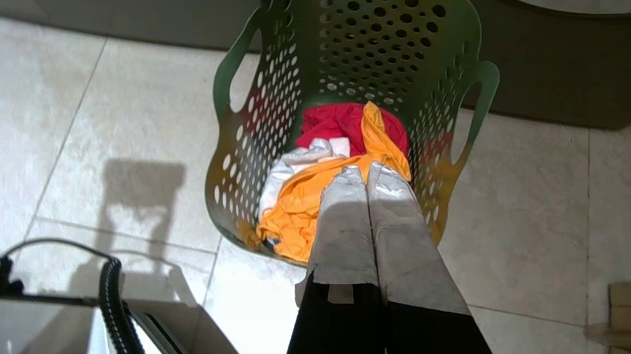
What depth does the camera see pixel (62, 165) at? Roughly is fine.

roughly 0.76 metres

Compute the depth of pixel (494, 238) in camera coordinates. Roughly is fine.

roughly 0.73 metres

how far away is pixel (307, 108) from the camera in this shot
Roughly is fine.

roughly 0.79 metres

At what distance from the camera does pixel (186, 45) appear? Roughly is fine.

roughly 0.84 metres

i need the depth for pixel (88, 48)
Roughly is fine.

roughly 0.84 metres

